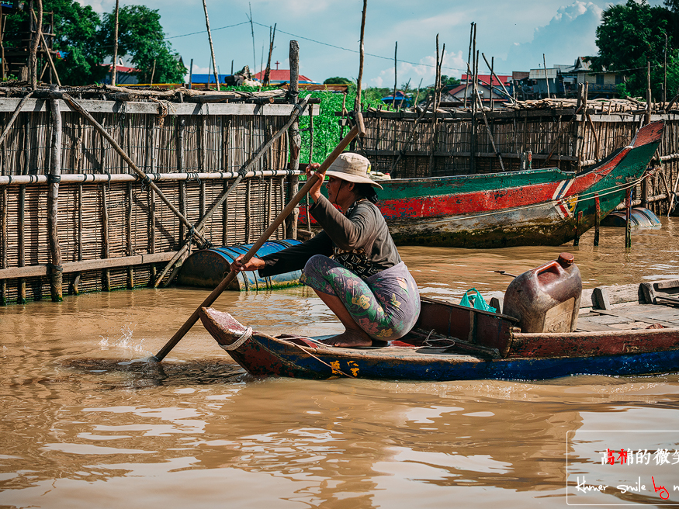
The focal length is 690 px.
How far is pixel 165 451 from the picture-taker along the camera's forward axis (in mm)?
3563

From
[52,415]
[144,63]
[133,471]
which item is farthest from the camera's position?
[144,63]

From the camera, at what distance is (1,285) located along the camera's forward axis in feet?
24.6

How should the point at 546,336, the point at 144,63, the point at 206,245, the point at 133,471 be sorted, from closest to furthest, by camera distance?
the point at 133,471 < the point at 546,336 < the point at 206,245 < the point at 144,63

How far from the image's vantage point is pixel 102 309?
7424mm

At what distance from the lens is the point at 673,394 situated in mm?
4796

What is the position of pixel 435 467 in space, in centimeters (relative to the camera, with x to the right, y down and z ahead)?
(47, 104, 339)

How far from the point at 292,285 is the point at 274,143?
2.09m

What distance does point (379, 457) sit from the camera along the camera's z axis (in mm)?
3529

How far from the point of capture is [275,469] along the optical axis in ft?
11.1

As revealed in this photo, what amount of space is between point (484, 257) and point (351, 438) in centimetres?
831

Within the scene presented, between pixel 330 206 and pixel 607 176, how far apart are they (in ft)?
33.5

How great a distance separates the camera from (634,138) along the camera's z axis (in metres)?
13.0

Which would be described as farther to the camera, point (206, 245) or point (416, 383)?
point (206, 245)

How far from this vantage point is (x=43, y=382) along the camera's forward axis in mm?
4817

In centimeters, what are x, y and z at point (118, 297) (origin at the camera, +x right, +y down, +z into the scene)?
(-259, 50, 810)

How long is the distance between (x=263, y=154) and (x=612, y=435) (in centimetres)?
677

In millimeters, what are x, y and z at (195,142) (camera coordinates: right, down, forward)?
(-1874, -1456, 8977)

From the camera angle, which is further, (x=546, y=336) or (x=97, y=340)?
(x=97, y=340)

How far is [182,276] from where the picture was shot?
8849 mm

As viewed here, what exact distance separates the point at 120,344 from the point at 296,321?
1.83 metres

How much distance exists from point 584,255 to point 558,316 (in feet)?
22.8

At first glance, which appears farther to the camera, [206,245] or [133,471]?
[206,245]
